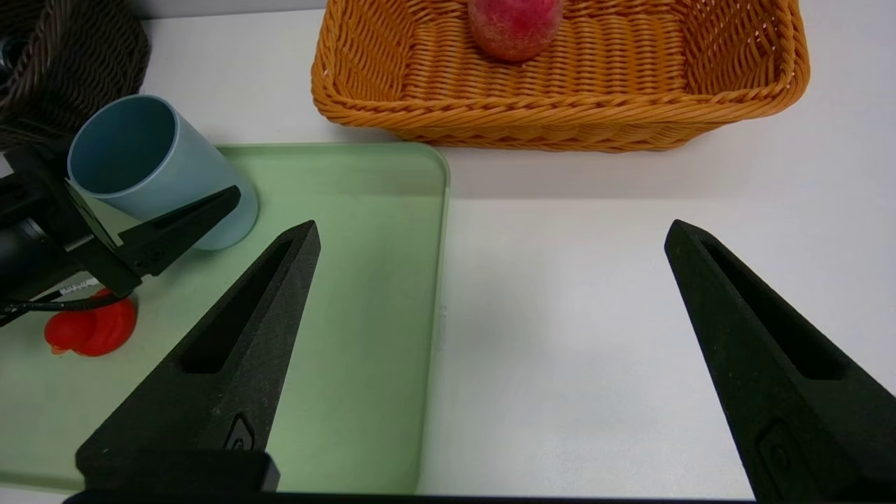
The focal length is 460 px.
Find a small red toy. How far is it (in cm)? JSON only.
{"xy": [92, 327], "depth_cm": 31.8}
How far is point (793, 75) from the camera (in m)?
0.249
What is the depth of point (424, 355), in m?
0.308
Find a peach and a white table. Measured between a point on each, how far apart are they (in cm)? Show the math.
Peach: at (514, 25), depth ≈ 32.3 cm
White table: at (596, 315), depth ≈ 30.6 cm
Offset in the image plane ≈ 21.1 cm
Depth offset = 32.3 - 30.6 = 1.7 cm
Straight-line distance = √(offset in the image plane² + depth offset²) = √(21.1² + 1.7²) = 21.2 cm
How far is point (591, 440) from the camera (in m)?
0.278
